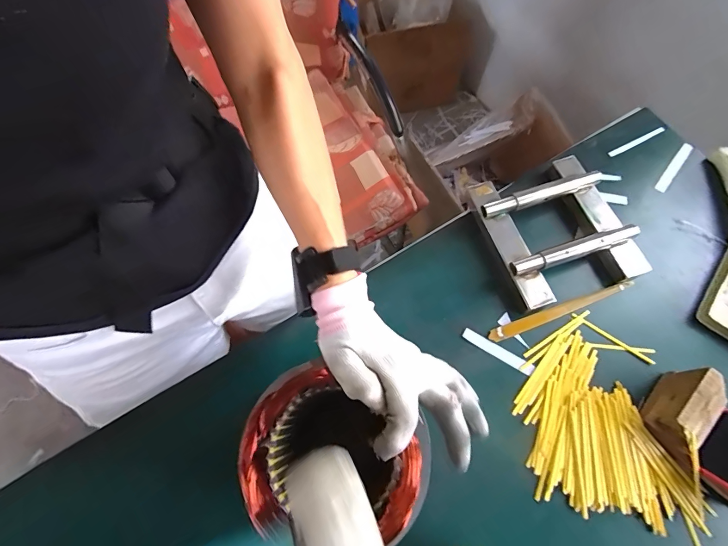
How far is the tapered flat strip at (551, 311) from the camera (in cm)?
48.6
